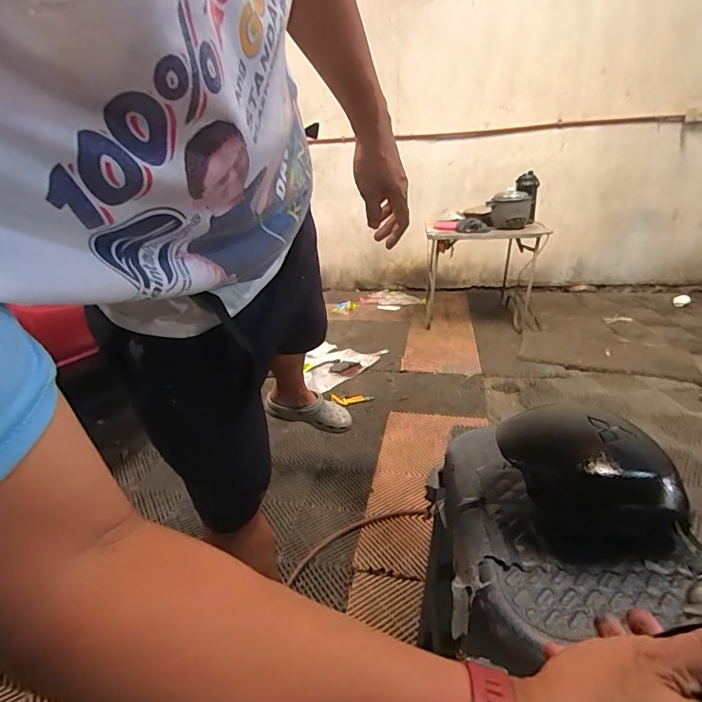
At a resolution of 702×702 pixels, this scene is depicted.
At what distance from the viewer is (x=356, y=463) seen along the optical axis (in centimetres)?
154.9

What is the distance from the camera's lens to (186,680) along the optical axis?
0.183 meters

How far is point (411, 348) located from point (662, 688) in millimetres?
2299

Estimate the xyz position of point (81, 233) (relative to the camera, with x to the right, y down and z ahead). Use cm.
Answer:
(-14.8, -6.4, 23.7)

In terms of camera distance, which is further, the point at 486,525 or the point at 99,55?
the point at 486,525

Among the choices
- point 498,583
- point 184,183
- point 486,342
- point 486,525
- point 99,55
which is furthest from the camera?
point 486,342

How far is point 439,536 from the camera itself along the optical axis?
704 millimetres

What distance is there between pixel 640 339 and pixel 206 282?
8.885 feet

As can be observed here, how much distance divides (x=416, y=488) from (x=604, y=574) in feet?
3.331

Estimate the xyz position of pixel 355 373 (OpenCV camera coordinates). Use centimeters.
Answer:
(2.0, 11.5, 215.9)

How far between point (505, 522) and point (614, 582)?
4.21 inches

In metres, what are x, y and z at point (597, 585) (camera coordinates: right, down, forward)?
(0.222, 0.212, 0.389)

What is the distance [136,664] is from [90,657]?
0.062 feet

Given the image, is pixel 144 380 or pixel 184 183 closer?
pixel 184 183

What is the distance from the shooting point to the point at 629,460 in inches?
16.96

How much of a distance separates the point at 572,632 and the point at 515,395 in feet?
5.514

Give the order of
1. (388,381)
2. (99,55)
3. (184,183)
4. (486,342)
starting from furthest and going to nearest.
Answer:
(486,342), (388,381), (184,183), (99,55)

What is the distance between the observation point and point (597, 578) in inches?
15.58

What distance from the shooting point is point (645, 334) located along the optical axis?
2469mm

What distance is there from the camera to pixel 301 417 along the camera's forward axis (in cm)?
133.1

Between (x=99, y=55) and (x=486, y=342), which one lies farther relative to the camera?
(x=486, y=342)

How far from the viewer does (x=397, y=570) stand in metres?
1.107

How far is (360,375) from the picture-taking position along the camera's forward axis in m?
2.147
